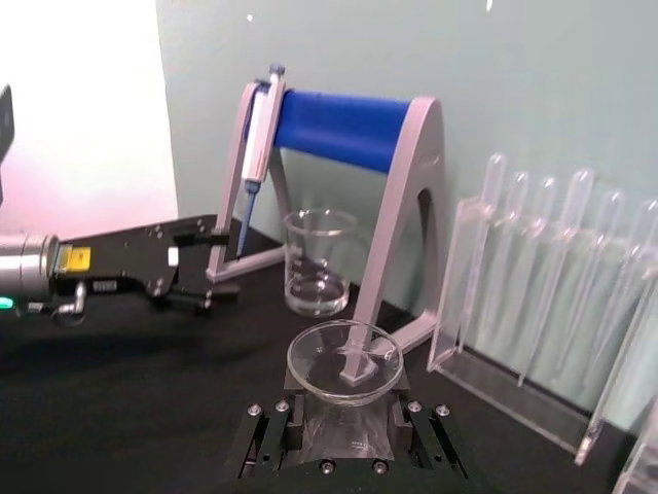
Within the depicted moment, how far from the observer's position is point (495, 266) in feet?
1.391

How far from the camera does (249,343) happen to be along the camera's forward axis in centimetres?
46.0

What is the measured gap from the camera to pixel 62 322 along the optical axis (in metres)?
0.330

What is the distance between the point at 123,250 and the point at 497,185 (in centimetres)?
33.5

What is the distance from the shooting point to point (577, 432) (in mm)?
356

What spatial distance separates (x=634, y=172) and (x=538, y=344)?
0.185 m

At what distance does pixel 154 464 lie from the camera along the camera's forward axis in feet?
1.021

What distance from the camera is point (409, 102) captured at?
1.207 feet

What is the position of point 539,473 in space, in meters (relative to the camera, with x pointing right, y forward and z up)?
(0.170, 0.320, -0.181)

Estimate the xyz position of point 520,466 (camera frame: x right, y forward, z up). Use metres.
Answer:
(0.158, 0.326, -0.179)

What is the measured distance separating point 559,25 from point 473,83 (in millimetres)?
86

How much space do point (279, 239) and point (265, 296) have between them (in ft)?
0.675

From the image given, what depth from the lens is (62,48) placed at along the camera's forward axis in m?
0.842

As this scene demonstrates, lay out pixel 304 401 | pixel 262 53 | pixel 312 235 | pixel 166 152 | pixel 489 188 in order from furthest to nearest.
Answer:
pixel 166 152 → pixel 262 53 → pixel 312 235 → pixel 489 188 → pixel 304 401

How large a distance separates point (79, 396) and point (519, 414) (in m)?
0.410

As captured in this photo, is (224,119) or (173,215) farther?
(173,215)

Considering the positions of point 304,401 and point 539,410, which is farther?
point 539,410

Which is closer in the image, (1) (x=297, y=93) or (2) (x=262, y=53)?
(1) (x=297, y=93)

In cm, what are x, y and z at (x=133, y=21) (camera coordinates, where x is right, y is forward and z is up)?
(-43.2, 89.7, 50.6)

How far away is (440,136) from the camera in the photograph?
1.215 feet

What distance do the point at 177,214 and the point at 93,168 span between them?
238 millimetres

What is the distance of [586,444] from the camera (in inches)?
13.03

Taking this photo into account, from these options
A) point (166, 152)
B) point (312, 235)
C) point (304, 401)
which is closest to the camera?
point (304, 401)
